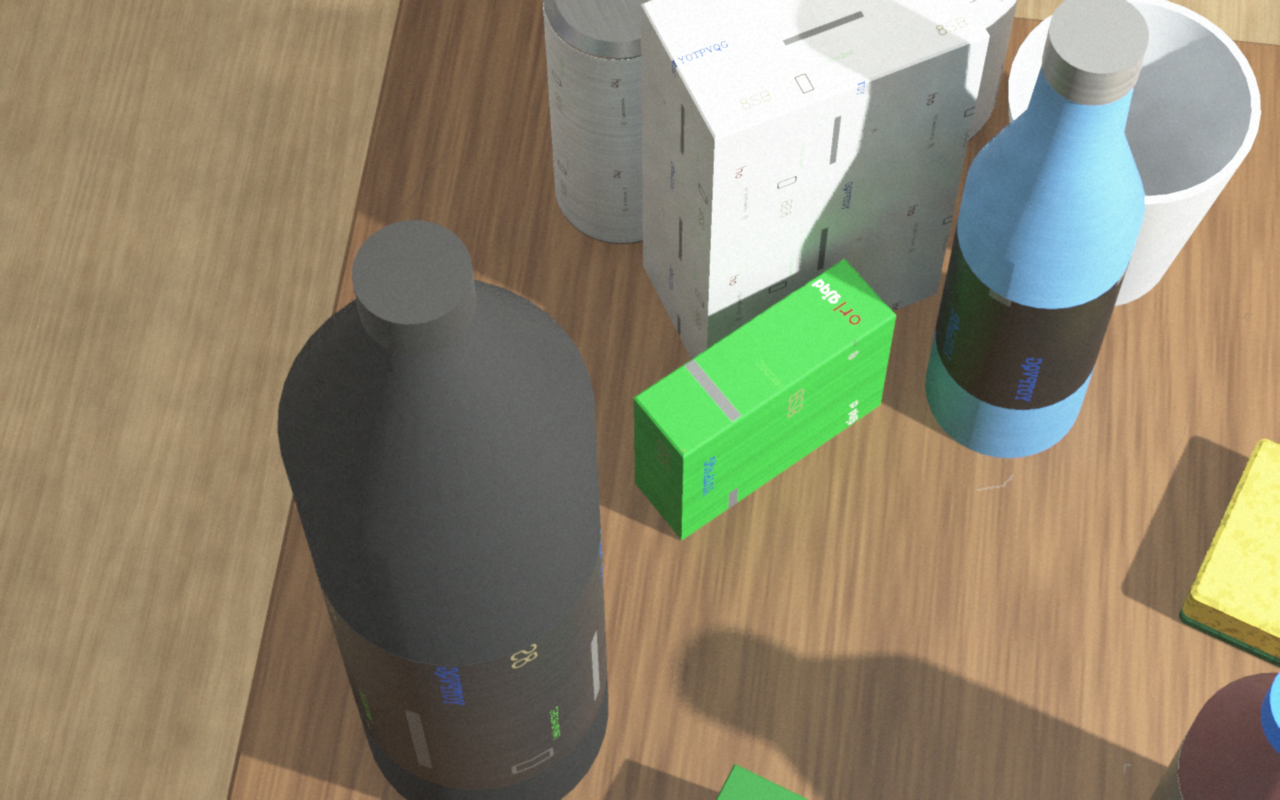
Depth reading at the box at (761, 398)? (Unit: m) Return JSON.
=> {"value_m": 0.874}
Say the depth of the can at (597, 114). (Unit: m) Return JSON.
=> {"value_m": 0.903}
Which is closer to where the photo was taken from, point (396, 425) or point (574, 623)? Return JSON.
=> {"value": "point (396, 425)"}
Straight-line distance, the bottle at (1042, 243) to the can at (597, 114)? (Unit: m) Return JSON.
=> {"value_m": 0.180}
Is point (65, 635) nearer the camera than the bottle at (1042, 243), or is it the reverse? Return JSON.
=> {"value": "bottle at (1042, 243)"}
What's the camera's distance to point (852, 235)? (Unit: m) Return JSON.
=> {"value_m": 0.902}
